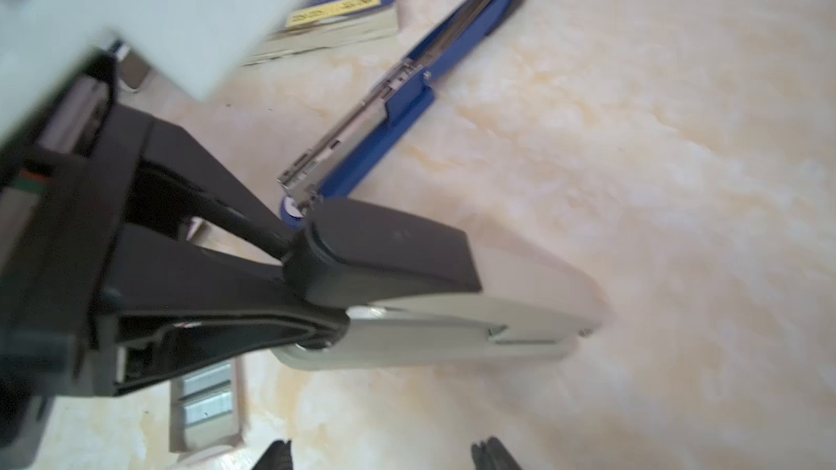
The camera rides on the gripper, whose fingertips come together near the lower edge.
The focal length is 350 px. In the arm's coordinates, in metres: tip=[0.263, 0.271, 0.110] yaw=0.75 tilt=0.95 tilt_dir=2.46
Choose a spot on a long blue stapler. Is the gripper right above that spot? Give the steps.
Long blue stapler: at (337, 162)
Spot straight below the gripper: (416, 454)
Gap right in the picture ≈ -0.044 m
Gap up in the picture ≈ 0.175 m
Picture right, in the arm's axes = (cos(yaw), sin(yaw)) = (cos(0.75), sin(0.75)) = (0.732, 0.682)
Picture up, in the arm's axes = (-sin(yaw), cos(yaw)) = (-0.682, 0.732)
Move = gap right × picture right + gap up × picture up = -0.044 × (0.732, 0.682) + 0.175 × (-0.682, 0.732) = (-0.152, 0.098) m
New position = tip + move = (0.263, 0.271) + (-0.152, 0.098) = (0.111, 0.369) m
Distance to move = √((-0.152)² + 0.098²) = 0.181 m
Lined up (within 0.02 m)? 0.181 ≥ 0.02, so no
